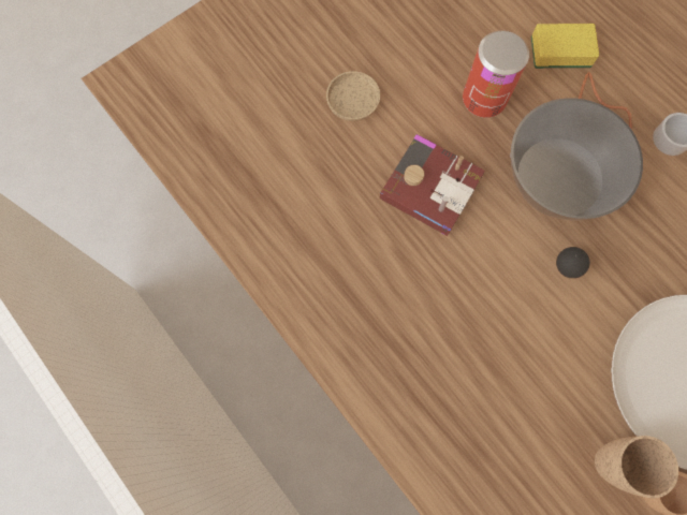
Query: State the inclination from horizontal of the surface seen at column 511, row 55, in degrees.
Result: 0
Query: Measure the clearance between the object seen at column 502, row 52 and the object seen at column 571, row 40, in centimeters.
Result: 6.1
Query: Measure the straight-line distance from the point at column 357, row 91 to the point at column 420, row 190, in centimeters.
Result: 18.7
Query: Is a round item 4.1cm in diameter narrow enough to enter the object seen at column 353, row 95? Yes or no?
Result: yes
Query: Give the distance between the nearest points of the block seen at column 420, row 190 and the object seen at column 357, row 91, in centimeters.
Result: 7.3
